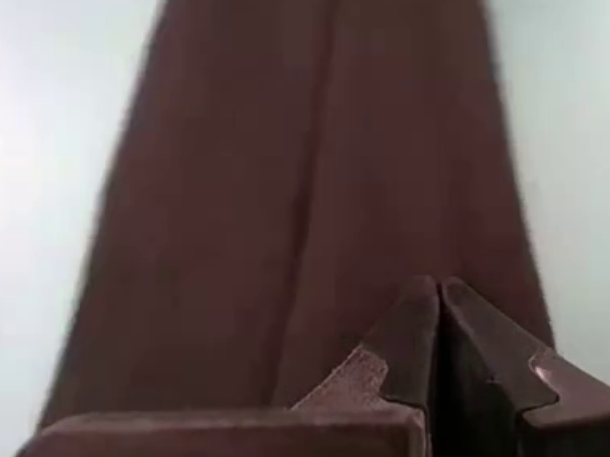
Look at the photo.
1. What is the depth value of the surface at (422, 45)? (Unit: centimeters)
15 cm.
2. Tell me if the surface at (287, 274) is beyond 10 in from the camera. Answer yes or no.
No.
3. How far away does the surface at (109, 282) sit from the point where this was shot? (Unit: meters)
0.16 m.
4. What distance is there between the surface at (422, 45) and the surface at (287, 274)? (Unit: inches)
3 in.
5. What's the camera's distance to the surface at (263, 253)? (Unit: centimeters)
15 cm.
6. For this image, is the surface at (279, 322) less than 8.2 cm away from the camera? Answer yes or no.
No.
